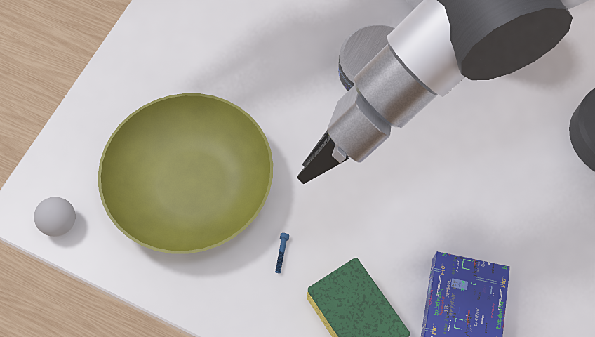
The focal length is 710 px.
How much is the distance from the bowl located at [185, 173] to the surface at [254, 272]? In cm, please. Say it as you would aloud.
Thirteen centimetres
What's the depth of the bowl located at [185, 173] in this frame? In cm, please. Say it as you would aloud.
Seventy-five centimetres
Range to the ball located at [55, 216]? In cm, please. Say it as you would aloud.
Seventy centimetres
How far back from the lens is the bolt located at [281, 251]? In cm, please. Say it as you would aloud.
Seventy-one centimetres
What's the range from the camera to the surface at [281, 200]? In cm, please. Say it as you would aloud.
Seventy-four centimetres
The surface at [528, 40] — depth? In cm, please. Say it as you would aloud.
Forty-eight centimetres
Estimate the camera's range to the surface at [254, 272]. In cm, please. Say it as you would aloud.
Seventy-one centimetres
